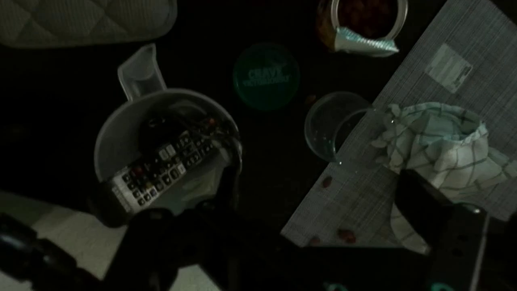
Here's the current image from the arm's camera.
If every pixel's x is replaced by image width minus x, does the cup @ (114, 138) then sit to the left or right of the green lid @ (266, 77)? Answer in JSON. Answer: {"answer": "right"}
To approach the green lid @ (266, 77) from the side facing the cup @ (114, 138), do I come in from the right or left, in the camera view? Answer in JSON. Answer: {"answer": "left"}
